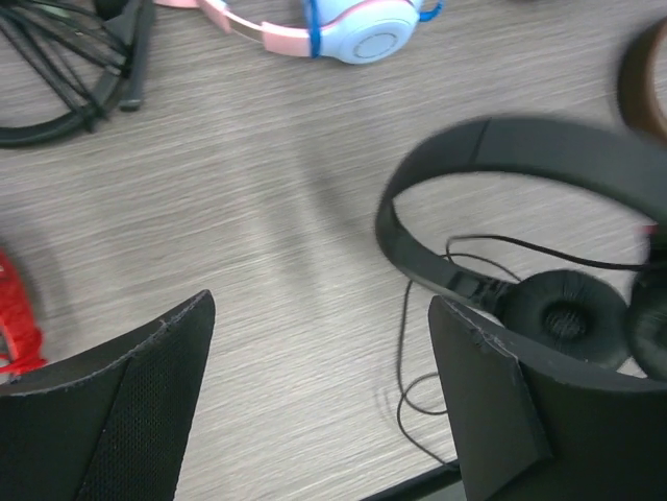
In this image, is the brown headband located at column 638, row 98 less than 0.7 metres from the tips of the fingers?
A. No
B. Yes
B
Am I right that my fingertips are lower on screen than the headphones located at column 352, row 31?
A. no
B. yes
B
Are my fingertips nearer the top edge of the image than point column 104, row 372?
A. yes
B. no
A
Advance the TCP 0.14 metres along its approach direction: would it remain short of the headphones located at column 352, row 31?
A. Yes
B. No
A
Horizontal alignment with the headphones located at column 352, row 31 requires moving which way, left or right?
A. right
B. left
A
